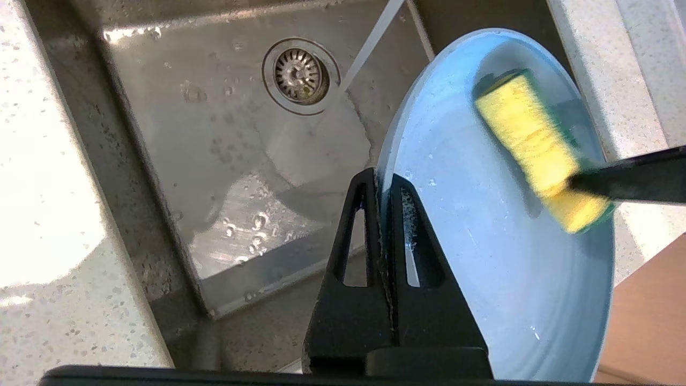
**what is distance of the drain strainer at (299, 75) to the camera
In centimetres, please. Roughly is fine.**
Roughly 50 centimetres.

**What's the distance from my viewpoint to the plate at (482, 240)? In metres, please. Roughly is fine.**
Roughly 0.19 metres.

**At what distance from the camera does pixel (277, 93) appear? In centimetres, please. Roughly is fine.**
Roughly 49 centimetres.

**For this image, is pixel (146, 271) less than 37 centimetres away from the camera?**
Yes.

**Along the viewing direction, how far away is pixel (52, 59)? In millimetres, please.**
Roughly 229 millimetres.

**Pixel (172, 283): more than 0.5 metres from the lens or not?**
No.

